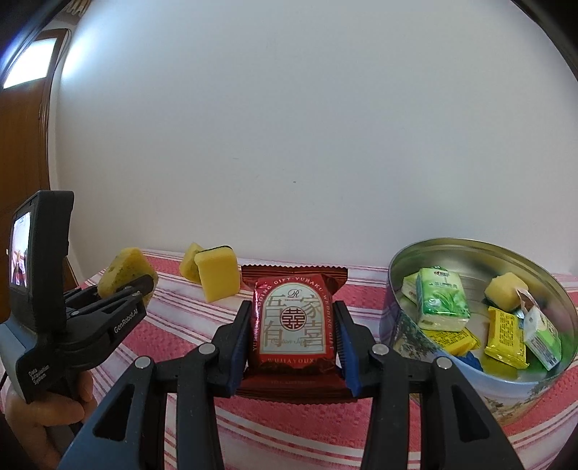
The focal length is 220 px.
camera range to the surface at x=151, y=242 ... 0.528 meters
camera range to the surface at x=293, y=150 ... 0.329 meters
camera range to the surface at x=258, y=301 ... 0.102 meters
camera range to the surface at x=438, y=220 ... 0.299 meters
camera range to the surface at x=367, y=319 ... 0.259 meters
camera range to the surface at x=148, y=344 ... 0.228 meters
